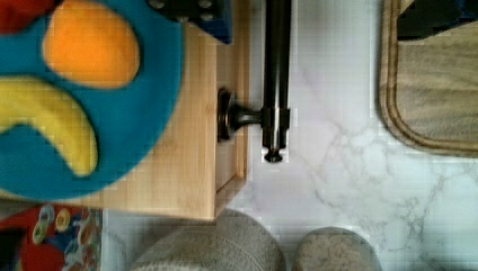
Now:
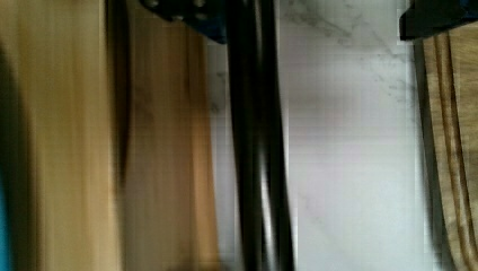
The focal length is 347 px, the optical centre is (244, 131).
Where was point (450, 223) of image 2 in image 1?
[382, 84]
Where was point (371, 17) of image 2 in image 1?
out of view
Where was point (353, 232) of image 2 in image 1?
[330, 89]
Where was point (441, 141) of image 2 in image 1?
[387, 36]
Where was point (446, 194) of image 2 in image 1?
[385, 67]
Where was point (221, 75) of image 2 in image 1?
out of view
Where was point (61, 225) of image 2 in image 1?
[195, 41]
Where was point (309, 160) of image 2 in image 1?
[309, 45]
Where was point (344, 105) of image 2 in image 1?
[335, 11]
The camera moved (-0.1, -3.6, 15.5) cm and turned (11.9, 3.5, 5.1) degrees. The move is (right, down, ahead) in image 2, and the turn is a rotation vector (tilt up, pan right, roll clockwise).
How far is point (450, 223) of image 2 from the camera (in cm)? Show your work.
Match in image 1: (382, 84)
Lens distortion: small
With the camera's turn undone = (382, 84) rotated by (-11.9, -3.5, -5.1) degrees = (355, 146)
Parallax in x = 355 - 450 = -95 px
Pixels from centre = 355 - 244 = 111 px
Depth = (focal length * move right - pixels from centre * move ahead) / parallax = (347 * (-0.1) - 111 * 15.5) / (-95) = (-34.7 - 1720.5) / (-95) = -1755.2 / (-95) = 18.5 cm
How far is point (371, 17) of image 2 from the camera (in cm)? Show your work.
Match in image 1: out of view, so can't triangulate
Depth: about 21.9 cm
